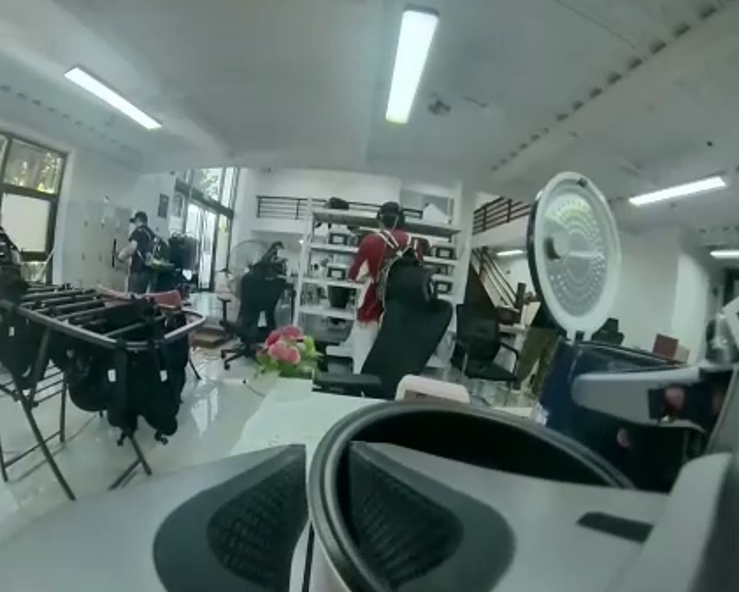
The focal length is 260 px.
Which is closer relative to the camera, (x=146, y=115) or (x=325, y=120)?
(x=146, y=115)

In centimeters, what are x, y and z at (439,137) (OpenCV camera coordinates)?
(87.2, -188.4, 295.8)

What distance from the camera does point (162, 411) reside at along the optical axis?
524 millimetres

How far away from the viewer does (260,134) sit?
297.0 centimetres

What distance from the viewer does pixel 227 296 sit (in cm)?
258.9

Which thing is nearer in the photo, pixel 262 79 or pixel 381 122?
pixel 262 79

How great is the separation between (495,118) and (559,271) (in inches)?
113.99

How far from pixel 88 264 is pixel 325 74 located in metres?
3.602

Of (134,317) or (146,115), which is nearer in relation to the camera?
(134,317)

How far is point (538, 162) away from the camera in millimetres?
2978

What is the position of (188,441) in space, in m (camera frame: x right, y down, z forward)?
(-1.107, 0.907, 1.261)

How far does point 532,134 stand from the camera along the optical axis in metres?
2.555

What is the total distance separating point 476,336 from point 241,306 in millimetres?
2356

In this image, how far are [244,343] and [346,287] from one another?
4.478ft

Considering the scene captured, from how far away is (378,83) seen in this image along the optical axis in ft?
6.845

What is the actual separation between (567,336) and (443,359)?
10.235 ft

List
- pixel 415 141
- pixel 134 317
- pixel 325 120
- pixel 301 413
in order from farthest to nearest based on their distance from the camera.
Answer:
pixel 415 141, pixel 325 120, pixel 134 317, pixel 301 413

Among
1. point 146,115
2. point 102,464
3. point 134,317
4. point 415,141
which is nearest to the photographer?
point 134,317

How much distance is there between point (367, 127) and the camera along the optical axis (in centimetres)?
275.2

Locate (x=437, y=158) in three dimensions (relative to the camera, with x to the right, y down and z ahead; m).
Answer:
(0.979, -1.900, 3.513)

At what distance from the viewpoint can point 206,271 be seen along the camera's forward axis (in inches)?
157.89

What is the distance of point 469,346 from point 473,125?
2338 mm

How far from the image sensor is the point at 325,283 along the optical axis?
3.185m
